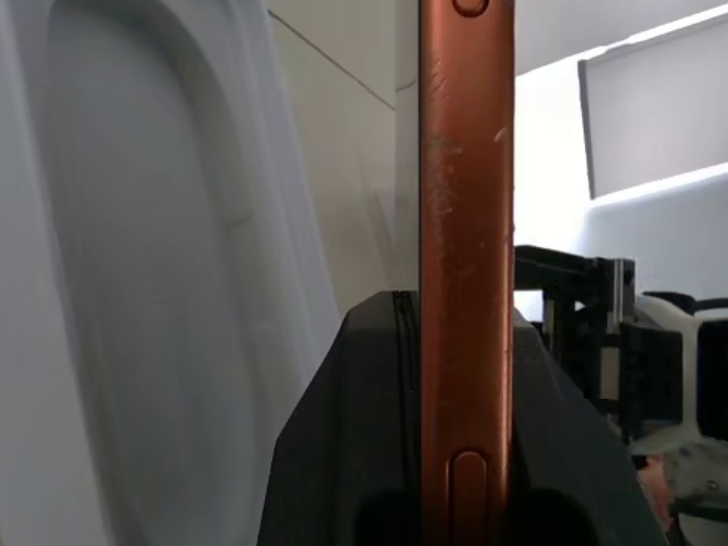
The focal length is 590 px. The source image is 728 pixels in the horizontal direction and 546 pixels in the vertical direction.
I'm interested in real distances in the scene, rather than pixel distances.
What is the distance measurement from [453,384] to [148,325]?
0.097m

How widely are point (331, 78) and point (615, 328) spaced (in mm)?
189

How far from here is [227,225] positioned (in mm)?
180

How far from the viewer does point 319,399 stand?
70mm

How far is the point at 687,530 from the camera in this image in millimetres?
289

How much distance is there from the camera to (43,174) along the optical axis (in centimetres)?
11.4

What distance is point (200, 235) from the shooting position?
0.546ft

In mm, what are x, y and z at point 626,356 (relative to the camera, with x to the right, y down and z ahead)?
(95, 30, 211)

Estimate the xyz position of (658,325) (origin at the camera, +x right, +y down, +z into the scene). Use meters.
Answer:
(0.110, 0.020, 0.218)

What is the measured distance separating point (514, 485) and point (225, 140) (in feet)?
0.510

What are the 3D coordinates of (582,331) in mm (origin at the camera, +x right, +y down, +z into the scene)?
(83, 22, 221)

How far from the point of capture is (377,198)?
0.332m

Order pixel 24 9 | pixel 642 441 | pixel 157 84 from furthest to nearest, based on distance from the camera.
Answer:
pixel 642 441, pixel 157 84, pixel 24 9

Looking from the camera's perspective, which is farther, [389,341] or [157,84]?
[157,84]

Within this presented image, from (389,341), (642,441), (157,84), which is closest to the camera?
(389,341)

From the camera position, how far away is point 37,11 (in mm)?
121

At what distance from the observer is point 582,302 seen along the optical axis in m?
0.221

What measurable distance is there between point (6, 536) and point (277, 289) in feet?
0.375

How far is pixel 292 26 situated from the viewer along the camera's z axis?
26.7 centimetres

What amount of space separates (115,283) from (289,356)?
7.7cm

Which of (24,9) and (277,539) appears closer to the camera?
(277,539)

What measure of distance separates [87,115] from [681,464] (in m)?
0.292

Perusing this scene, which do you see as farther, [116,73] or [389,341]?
[116,73]
